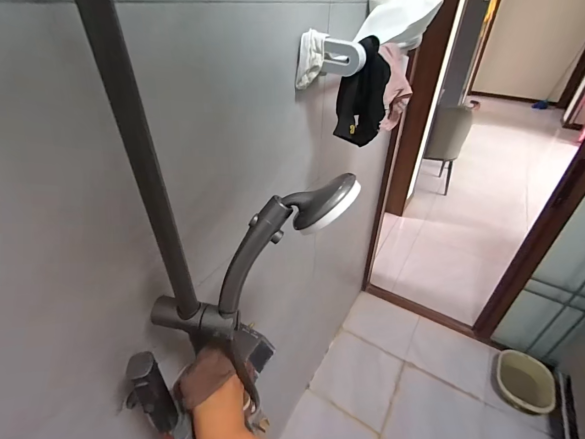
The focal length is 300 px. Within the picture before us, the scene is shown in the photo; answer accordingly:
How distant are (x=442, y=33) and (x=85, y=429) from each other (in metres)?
2.403

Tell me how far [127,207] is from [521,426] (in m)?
1.816

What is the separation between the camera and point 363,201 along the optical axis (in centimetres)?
160.4

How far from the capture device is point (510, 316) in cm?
160.0

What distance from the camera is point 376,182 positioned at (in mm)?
1553

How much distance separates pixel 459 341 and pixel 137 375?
1.738 meters

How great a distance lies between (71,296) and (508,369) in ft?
6.008

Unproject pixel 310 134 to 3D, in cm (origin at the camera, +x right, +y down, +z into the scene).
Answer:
(4.4, -20.1, 71.4)

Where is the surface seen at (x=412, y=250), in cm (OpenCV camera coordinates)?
(100.7, 26.1, 250.6)

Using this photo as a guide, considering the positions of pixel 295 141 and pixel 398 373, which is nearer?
pixel 295 141

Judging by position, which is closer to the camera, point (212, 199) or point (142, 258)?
point (142, 258)

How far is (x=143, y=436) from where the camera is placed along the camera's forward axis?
0.517 m

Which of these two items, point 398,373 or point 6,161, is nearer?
point 6,161

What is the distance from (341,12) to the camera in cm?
75.4

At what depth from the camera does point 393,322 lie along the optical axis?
5.960 ft

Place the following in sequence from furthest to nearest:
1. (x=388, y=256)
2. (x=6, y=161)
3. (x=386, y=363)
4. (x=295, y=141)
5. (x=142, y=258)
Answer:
1. (x=388, y=256)
2. (x=386, y=363)
3. (x=295, y=141)
4. (x=142, y=258)
5. (x=6, y=161)

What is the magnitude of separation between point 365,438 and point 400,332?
1.993 feet

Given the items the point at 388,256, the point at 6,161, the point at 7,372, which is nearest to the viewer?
the point at 6,161

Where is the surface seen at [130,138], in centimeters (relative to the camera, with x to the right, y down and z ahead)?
(-14.1, -7.1, 26.8)

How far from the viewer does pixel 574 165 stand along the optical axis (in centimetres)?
112.7

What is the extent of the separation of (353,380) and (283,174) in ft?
4.349

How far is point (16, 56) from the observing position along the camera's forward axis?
24.9 cm

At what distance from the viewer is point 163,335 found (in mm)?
500
